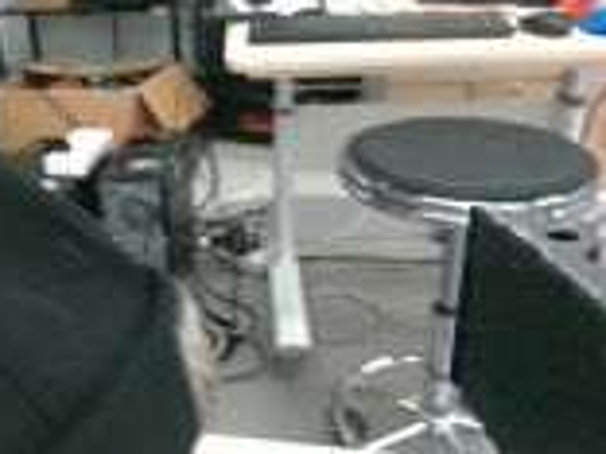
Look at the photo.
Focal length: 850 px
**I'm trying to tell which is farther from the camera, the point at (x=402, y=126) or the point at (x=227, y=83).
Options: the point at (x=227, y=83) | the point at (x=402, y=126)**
the point at (x=227, y=83)

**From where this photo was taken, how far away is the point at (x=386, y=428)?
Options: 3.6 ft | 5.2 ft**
5.2 ft

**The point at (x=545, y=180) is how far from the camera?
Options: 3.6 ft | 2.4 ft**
3.6 ft

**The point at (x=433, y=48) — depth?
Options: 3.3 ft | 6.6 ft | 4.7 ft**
4.7 ft

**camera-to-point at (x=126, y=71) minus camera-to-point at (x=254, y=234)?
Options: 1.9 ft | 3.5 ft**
1.9 ft

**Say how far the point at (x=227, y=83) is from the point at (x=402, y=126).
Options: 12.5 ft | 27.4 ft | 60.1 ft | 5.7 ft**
5.7 ft

